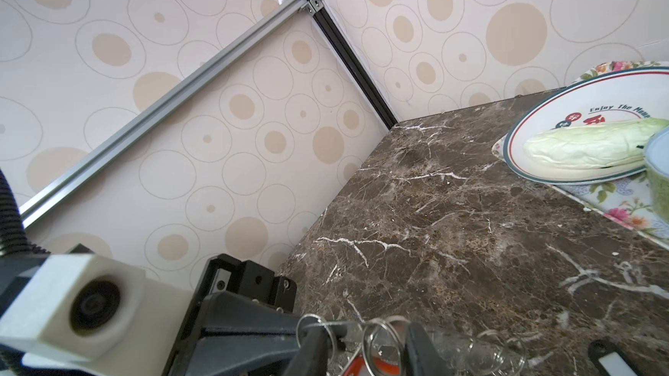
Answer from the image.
Operator: Relative to the gripper, is the round plate seen at 641,92 on the right or the left in this photo? Return JSON.
Robot: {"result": "right"}
Operator: Is the straight-line separation between the pale cabbage seen at 603,145 and the gripper's fingertips more than 75cm? Return JSON.
Robot: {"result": false}
